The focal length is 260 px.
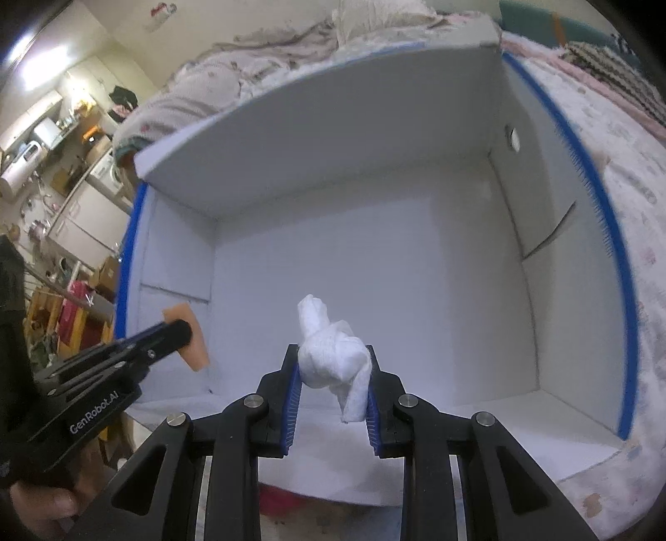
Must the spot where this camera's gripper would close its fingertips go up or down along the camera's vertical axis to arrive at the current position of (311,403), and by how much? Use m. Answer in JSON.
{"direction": "down", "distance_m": 0.062}

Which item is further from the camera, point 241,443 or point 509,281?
point 509,281

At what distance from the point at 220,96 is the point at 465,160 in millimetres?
764

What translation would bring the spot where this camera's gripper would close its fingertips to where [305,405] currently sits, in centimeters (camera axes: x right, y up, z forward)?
(-2.3, -6.4, 7.5)

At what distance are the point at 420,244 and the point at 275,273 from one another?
13.8cm

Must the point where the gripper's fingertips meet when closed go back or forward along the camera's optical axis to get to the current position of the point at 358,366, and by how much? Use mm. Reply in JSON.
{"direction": "back", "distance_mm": 34}

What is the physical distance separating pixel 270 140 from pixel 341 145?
0.194 feet

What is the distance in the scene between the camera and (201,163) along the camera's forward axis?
0.195 m

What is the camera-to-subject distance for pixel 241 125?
16.0cm

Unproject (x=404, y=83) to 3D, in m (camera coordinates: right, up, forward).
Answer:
(0.050, 0.140, 0.127)

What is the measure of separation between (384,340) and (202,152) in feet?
0.733

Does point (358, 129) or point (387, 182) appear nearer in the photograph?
point (358, 129)

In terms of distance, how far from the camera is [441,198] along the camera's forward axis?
0.199m

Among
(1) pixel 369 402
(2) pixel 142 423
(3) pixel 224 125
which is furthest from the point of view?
(3) pixel 224 125

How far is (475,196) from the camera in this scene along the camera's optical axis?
0.186 metres

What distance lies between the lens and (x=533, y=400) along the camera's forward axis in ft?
0.425

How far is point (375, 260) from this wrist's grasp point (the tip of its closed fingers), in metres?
0.108

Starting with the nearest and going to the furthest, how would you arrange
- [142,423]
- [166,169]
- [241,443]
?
1. [241,443]
2. [142,423]
3. [166,169]

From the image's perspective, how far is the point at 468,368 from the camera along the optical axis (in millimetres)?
167

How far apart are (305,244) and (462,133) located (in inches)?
7.03

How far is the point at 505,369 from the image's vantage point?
156 mm

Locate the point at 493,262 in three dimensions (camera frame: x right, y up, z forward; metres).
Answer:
(0.129, 0.021, 0.174)

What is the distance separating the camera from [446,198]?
197 mm

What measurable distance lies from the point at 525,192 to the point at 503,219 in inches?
1.43

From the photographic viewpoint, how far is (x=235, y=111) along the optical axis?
0.480 feet

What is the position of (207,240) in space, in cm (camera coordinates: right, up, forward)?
(-15.2, 5.9, 28.6)

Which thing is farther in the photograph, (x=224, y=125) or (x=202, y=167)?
(x=202, y=167)
